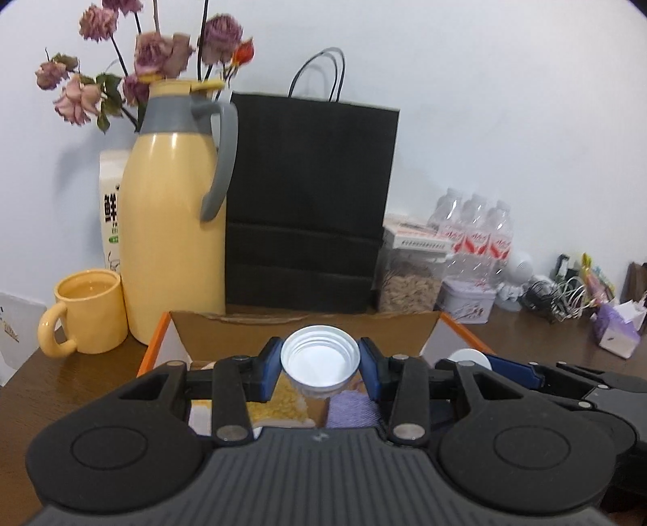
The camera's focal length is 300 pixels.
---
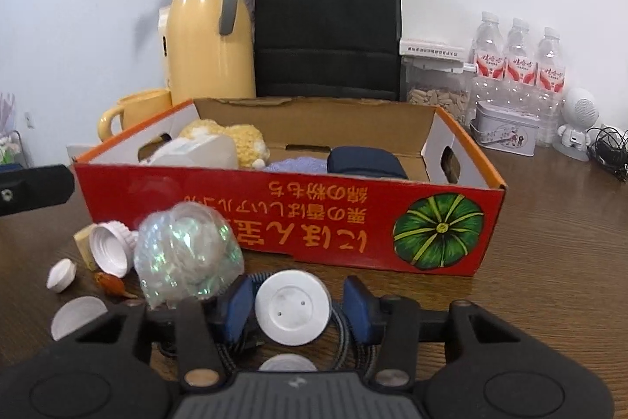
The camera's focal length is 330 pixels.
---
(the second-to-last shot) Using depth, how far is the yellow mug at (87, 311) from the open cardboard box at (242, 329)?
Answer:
18.8 centimeters.
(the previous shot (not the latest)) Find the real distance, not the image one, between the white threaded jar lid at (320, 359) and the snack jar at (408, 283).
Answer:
36.2 centimeters.
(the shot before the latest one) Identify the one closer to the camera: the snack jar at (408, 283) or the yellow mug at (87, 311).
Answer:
The yellow mug.
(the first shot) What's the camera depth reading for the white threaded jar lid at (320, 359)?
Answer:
13.3 centimeters.
